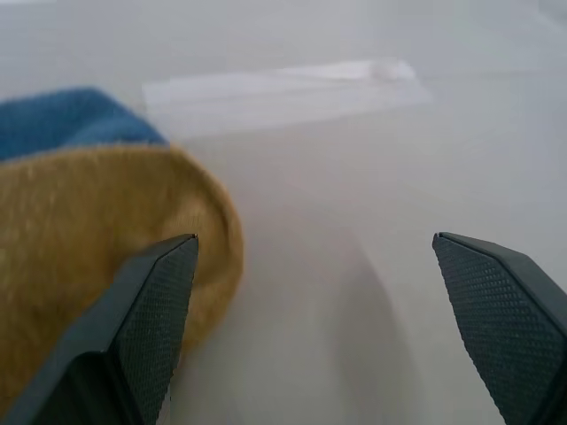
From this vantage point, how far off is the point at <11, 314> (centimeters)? About 7.5 centimeters
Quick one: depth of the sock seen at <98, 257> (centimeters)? About 9.1 centimeters
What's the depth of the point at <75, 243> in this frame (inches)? About 3.5 inches
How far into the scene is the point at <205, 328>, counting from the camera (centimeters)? About 10.5 centimeters
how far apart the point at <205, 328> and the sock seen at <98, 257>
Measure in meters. About 0.037 meters
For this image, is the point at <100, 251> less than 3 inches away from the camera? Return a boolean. False
